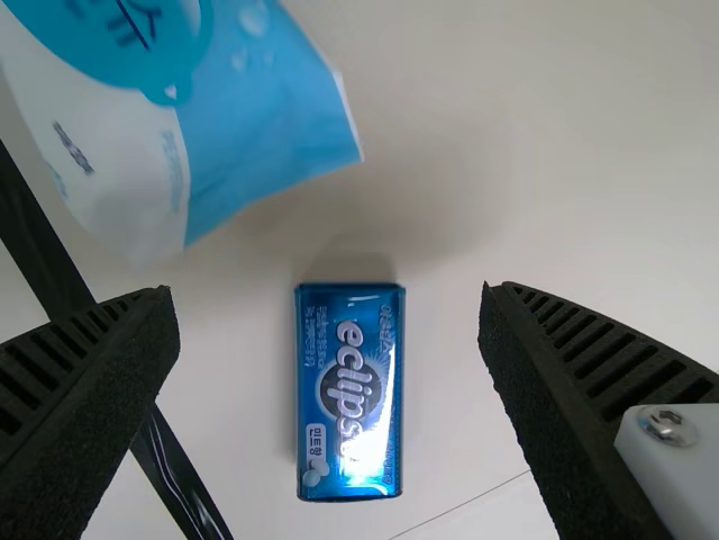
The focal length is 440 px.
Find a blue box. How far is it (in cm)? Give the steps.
Pixel: (351, 325)
Edge pixels: (349, 285), (349, 500)
Size in the image = 500 − 285 = 215 px
Actual size ≈ 8.0 cm
Depth = focal length × actual size / size in the image = 440 × 8.0 / 215 = 16.4 cm
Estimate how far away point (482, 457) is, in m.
0.19
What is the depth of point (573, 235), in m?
0.18
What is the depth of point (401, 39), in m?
0.17
